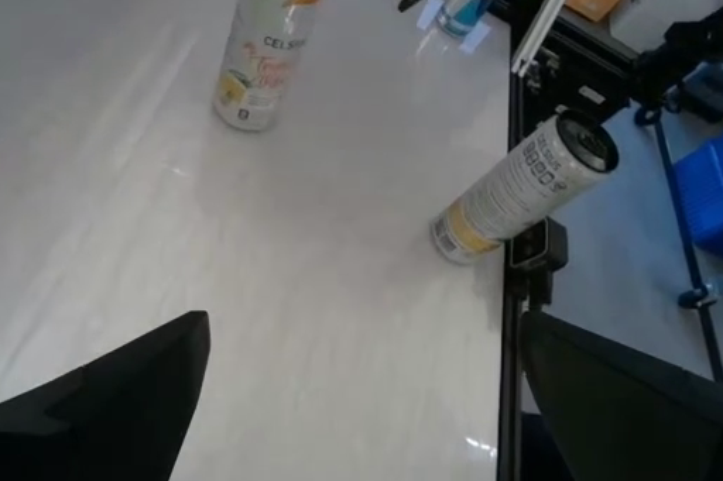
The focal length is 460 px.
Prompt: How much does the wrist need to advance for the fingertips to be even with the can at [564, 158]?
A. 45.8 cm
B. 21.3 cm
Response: B.

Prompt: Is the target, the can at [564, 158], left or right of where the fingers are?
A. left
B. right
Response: B.

